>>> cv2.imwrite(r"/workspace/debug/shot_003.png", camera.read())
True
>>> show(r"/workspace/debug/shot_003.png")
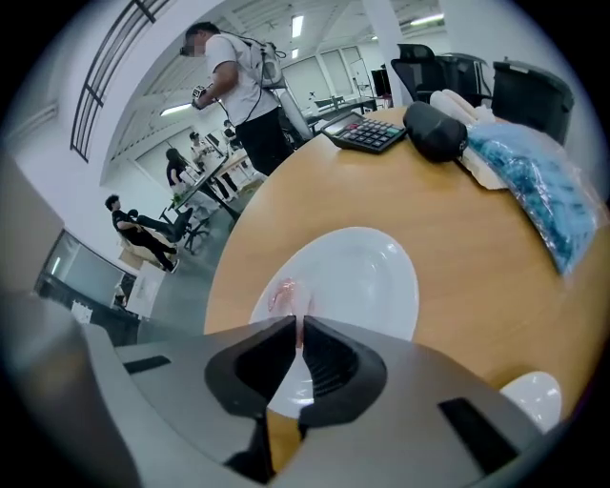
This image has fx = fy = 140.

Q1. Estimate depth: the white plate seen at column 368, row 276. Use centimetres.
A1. 11.4 centimeters

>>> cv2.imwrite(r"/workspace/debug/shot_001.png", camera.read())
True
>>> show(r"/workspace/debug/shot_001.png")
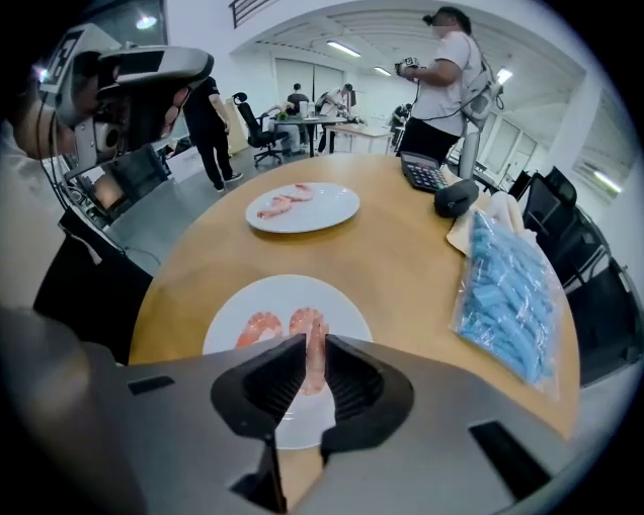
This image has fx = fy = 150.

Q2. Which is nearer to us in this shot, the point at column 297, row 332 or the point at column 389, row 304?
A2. the point at column 297, row 332

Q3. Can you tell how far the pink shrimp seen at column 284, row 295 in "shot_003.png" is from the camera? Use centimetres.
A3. 13.5 centimeters

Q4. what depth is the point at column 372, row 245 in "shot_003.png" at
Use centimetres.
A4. 12.1 centimeters

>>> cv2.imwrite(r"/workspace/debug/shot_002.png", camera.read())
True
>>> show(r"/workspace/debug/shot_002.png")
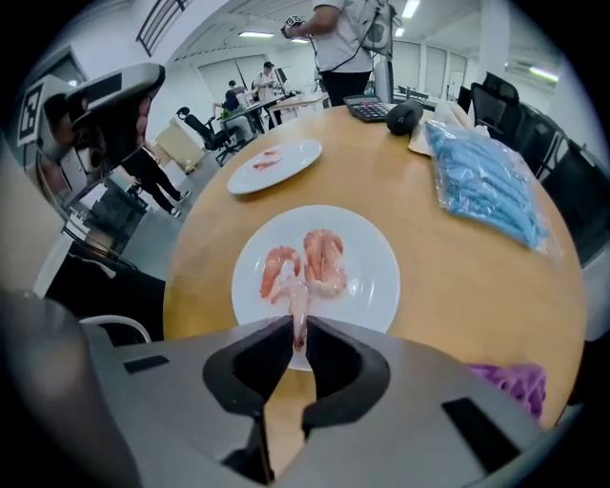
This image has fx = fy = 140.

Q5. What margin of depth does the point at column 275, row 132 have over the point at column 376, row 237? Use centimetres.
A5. 22.0 centimeters

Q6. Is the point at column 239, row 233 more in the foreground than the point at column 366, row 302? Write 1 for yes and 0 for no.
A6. 0

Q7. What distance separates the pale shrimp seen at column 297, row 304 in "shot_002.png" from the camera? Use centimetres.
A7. 12.8 centimeters

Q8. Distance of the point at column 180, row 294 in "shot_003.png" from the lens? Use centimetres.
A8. 163.7 centimeters

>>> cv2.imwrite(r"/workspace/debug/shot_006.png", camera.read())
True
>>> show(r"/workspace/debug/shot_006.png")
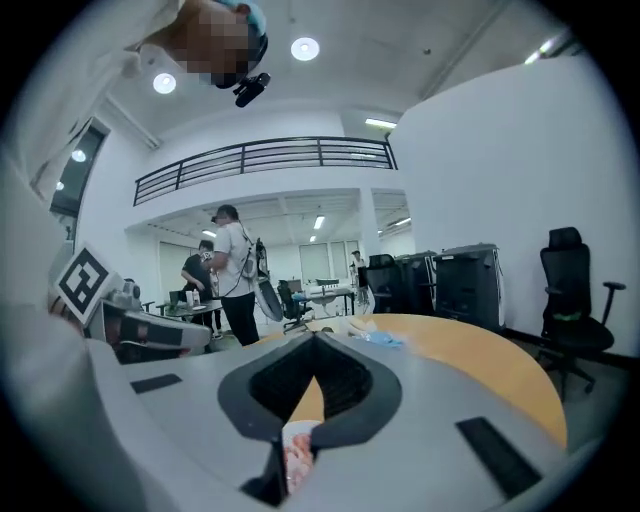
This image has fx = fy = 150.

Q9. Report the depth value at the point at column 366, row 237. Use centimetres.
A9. 253.9 centimeters

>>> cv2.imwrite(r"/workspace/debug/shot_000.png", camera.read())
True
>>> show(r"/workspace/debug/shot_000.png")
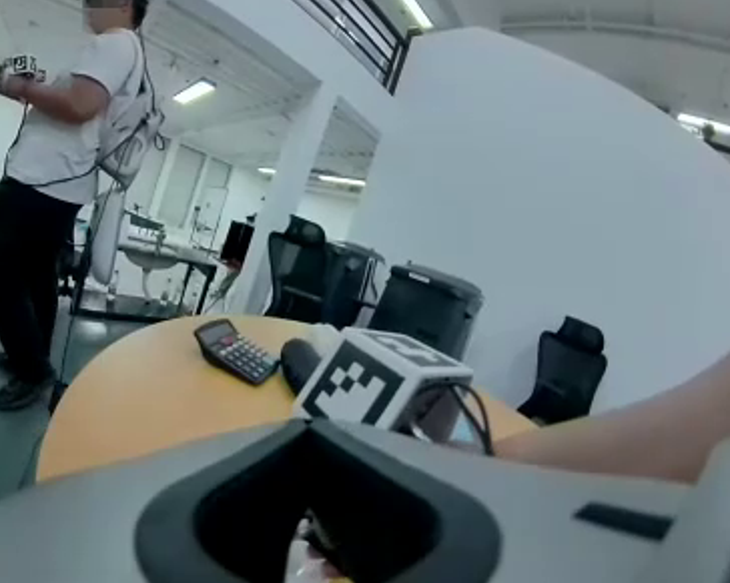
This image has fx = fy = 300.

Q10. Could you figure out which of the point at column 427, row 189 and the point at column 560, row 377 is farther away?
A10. the point at column 427, row 189

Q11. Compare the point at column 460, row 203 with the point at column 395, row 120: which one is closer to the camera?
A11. the point at column 460, row 203

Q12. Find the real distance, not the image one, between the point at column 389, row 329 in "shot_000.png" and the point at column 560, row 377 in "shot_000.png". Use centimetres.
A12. 113.3 centimeters

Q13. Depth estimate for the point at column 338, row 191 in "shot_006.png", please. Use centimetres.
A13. 263.5 centimeters

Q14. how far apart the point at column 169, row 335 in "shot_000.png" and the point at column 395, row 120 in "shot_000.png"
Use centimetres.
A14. 322.0 centimeters

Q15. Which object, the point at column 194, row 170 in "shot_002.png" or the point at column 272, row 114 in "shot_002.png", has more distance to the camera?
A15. the point at column 194, row 170 in "shot_002.png"

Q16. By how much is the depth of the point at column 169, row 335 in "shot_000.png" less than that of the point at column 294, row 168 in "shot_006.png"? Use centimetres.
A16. 198.9 centimeters

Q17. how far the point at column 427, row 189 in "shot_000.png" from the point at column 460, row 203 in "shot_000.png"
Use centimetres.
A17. 34.7 centimeters

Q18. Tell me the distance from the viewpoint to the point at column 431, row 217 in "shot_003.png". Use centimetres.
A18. 11.8 centimeters

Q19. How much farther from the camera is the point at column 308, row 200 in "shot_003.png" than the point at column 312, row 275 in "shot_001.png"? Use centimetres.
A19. 4.2 centimeters

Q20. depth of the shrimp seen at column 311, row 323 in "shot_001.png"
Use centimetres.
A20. 13.3 centimeters

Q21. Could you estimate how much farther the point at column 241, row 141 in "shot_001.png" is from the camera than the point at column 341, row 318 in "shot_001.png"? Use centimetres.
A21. 246.5 centimeters

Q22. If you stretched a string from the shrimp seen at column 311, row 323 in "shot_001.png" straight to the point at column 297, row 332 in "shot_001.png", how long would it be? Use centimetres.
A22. 1.5 centimeters

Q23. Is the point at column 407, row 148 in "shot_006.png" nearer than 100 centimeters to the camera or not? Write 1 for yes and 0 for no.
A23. 0

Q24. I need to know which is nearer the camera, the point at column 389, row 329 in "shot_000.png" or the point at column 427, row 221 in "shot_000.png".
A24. the point at column 389, row 329 in "shot_000.png"

